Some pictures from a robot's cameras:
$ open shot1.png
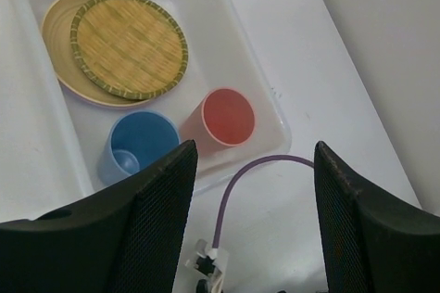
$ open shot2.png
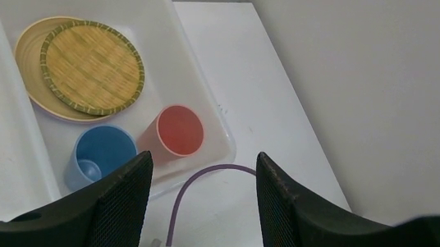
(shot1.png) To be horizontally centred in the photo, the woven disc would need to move right.
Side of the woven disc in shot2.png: left.
